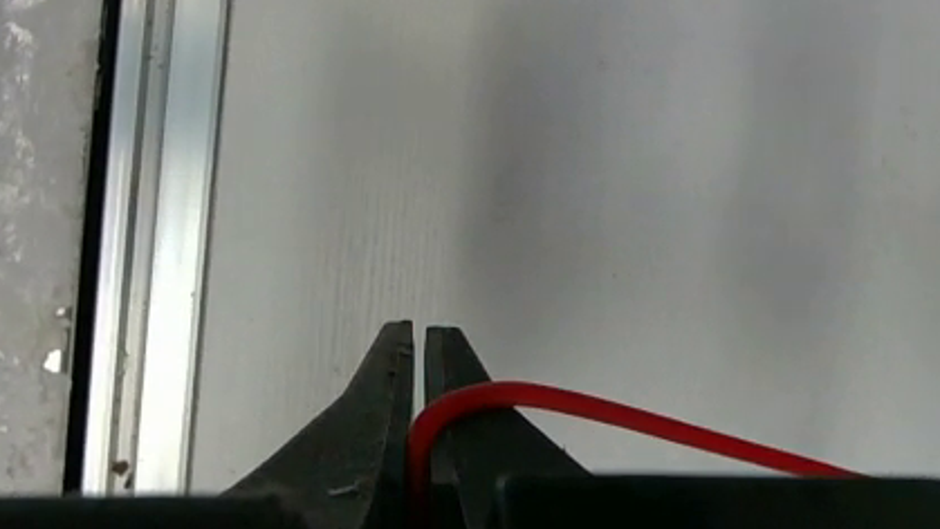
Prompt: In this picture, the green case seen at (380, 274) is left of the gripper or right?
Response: I'd need a view that shows the green case, and this one doesn't.

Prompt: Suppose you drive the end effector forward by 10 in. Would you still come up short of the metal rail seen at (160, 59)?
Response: No.

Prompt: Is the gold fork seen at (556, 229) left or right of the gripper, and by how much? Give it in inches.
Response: I don't see a gold fork.

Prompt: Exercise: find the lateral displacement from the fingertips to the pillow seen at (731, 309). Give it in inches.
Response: I'd need a view that shows the pillow, and this one doesn't.

